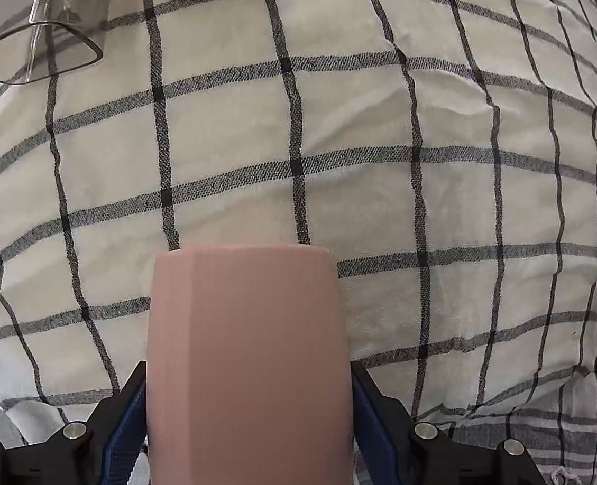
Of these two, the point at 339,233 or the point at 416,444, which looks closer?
the point at 416,444

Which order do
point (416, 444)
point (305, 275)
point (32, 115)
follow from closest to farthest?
point (416, 444)
point (305, 275)
point (32, 115)

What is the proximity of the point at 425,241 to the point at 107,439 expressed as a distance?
0.504 ft

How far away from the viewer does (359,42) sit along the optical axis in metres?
0.138

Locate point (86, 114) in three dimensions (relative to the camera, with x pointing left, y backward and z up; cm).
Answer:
(10.2, -12.8, 6.9)

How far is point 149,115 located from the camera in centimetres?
13.3

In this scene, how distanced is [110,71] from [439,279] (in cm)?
19.7

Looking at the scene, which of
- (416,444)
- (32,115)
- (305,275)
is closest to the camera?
(416,444)

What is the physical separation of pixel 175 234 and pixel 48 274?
0.080m

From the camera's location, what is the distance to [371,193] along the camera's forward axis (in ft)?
0.488

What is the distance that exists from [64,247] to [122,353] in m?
0.066

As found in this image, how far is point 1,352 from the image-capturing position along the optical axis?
0.458 feet

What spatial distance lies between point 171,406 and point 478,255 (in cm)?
16.2

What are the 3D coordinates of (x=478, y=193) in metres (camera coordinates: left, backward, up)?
(-0.096, -0.154, 0.029)

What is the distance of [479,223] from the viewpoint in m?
0.156

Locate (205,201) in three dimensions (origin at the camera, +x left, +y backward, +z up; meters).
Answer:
(0.041, -0.142, 0.019)

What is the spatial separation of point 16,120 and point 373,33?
196 millimetres

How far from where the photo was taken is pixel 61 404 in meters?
0.147

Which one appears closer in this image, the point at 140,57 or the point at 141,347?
the point at 140,57

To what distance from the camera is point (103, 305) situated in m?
0.144

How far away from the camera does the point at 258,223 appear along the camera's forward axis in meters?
0.146

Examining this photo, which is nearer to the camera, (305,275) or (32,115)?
(305,275)

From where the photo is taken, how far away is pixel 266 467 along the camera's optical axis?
0.063 m
